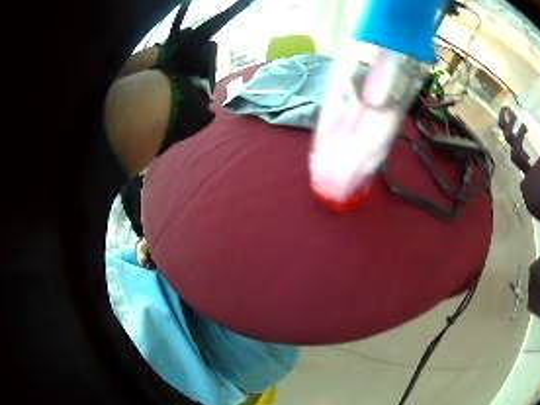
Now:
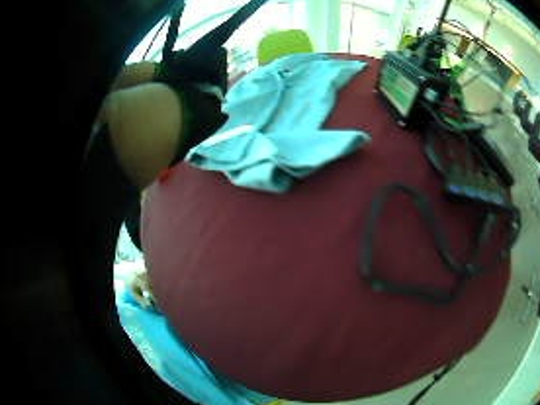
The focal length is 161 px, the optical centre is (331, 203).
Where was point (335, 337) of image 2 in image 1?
[367, 237]
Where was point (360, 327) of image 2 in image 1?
[388, 226]
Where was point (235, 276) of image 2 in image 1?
[266, 185]
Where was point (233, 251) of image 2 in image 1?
[267, 166]
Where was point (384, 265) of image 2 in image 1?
[396, 180]
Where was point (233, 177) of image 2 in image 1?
[271, 117]
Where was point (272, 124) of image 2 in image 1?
[302, 93]
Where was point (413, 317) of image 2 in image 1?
[428, 226]
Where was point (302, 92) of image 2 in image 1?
[321, 79]
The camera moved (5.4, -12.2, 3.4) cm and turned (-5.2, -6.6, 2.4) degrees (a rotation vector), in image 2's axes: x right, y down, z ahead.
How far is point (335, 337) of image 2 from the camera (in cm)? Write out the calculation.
Same point in image 1: (367, 237)
Lens distortion: too large to triangulate
Depth by eye ≈ 12.9 cm
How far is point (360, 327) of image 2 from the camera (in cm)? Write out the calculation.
Same point in image 1: (388, 226)
Lens distortion: too large to triangulate
Depth by eye ≈ 13.2 cm
